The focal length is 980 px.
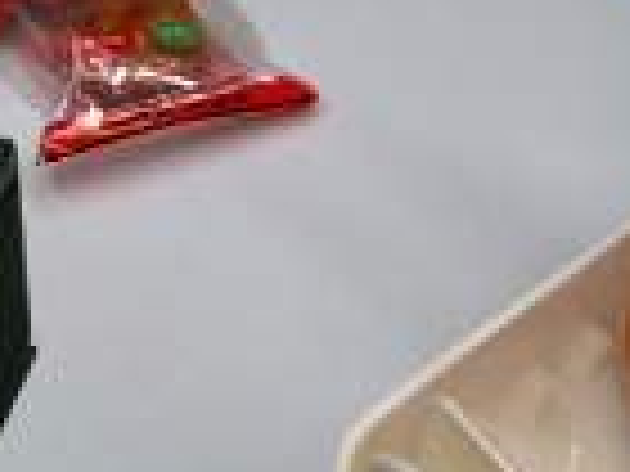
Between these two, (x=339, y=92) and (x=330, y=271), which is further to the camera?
(x=339, y=92)

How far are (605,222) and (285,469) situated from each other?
0.15 meters

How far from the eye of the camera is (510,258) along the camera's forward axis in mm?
332

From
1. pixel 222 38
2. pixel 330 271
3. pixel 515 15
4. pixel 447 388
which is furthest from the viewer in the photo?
pixel 515 15

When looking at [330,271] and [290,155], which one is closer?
[330,271]

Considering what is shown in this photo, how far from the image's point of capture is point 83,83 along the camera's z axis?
1.114 feet

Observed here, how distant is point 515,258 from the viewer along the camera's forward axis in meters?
0.33

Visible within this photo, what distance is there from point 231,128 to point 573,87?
5.60 inches

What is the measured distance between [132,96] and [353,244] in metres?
0.10

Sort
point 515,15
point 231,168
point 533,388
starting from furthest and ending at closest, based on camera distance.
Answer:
point 515,15
point 231,168
point 533,388

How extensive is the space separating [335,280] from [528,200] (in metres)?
0.08

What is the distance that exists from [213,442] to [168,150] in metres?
0.12

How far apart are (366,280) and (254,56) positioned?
11.5 cm

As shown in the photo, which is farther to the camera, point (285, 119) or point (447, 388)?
point (285, 119)

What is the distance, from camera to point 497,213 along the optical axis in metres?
0.34

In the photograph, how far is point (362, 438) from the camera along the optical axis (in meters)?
0.22

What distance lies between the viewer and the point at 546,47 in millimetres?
416

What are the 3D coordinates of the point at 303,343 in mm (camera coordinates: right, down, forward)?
(-4, 32, 300)

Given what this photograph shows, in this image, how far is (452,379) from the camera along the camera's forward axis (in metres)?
0.24

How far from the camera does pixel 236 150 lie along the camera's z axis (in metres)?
0.35

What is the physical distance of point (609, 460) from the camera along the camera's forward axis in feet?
0.93

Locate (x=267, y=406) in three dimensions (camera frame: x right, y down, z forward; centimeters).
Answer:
(-1.4, 4.8, 28.5)

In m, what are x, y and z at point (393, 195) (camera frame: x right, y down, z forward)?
(0.027, -0.015, 0.346)
